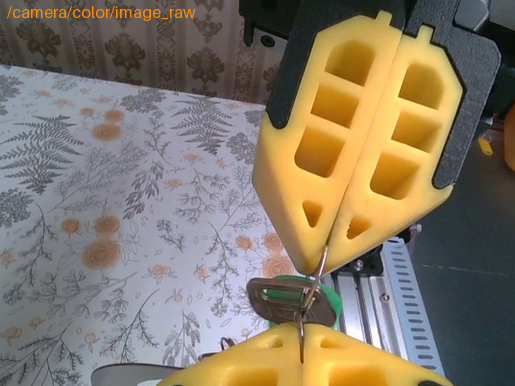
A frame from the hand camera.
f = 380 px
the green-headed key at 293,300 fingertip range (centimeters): 1.1
